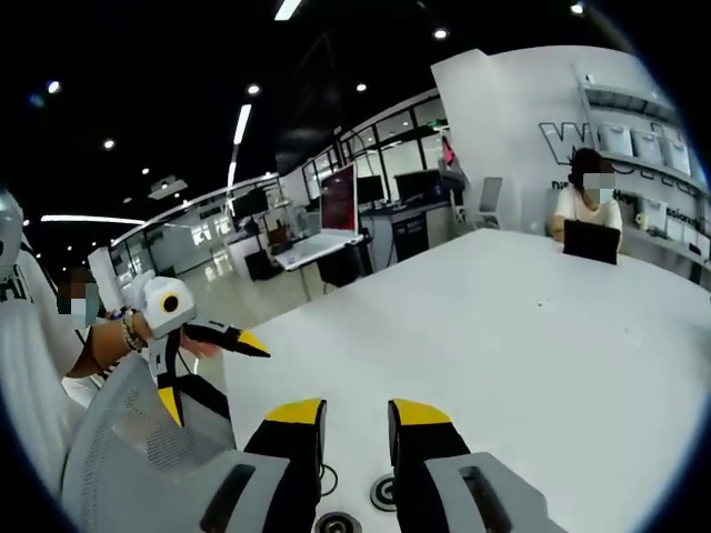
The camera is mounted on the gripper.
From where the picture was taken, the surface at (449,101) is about 1.82 m away.
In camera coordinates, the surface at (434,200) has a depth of 2.32 m.
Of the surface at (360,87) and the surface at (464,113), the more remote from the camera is the surface at (360,87).
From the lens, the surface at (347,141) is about 4.17 m away.
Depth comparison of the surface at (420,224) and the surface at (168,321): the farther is the surface at (420,224).
